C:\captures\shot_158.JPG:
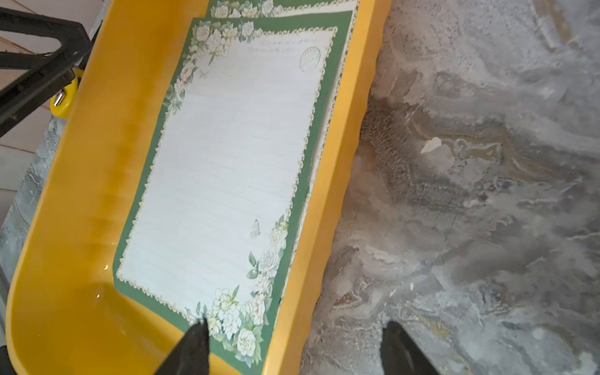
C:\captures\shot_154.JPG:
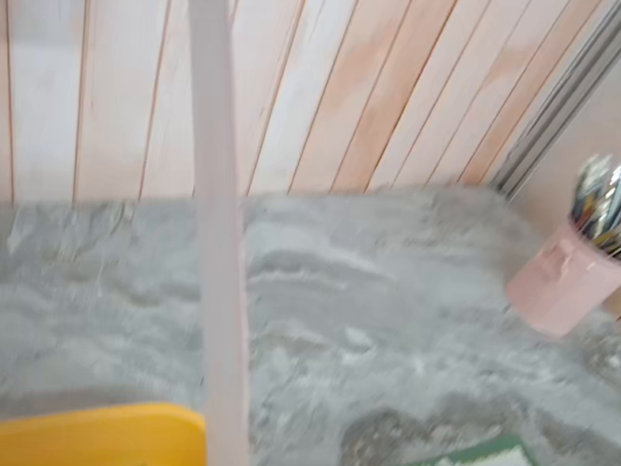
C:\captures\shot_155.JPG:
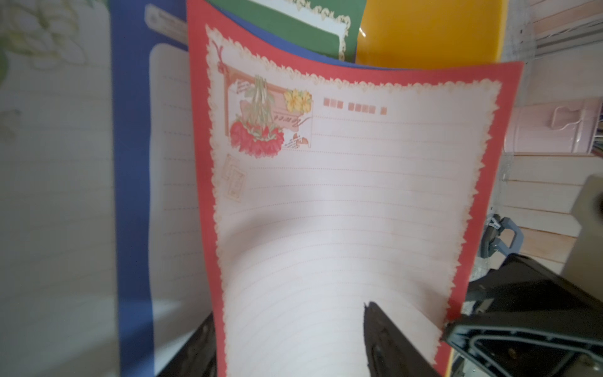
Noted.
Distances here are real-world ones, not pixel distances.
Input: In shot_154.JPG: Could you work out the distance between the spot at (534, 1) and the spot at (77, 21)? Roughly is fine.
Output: Around 21 in, point to point.
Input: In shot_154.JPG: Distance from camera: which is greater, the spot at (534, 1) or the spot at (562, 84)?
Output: The spot at (562, 84) is the farther one.
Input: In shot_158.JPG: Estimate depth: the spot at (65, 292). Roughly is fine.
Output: The depth is 11 in.
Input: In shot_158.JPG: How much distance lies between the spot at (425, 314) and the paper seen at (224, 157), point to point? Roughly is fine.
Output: Around 7 in.
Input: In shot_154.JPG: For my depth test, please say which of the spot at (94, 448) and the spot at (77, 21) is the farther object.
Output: The spot at (77, 21), I'd say.
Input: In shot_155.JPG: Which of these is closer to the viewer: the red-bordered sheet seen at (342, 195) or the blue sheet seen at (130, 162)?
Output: The blue sheet is nearer the lens.
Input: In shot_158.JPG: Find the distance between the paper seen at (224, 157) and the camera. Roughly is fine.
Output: It's roughly 10 in from the lens.
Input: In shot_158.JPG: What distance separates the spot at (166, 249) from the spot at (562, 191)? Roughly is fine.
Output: It comes to 11 in.
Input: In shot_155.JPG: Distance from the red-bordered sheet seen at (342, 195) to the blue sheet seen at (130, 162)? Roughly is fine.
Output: Close to 4 in.
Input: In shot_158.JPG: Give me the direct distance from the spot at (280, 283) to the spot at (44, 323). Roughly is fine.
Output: Close to 8 in.
